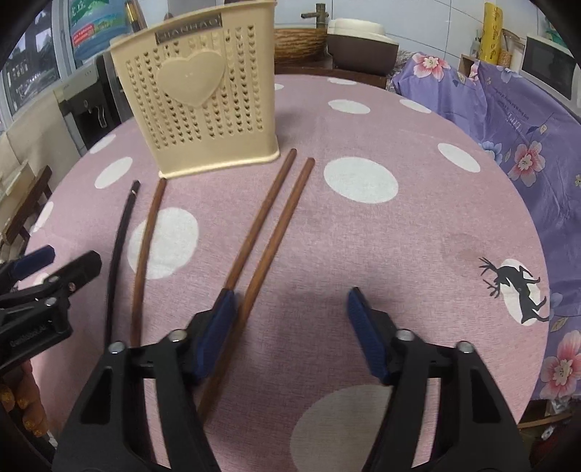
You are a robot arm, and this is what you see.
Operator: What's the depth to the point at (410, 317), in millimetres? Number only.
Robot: 116
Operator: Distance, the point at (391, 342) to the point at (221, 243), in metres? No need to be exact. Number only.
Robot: 0.13
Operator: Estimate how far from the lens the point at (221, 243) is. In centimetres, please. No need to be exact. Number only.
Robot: 15
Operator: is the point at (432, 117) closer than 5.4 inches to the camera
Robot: no
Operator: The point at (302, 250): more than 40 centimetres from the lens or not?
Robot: no
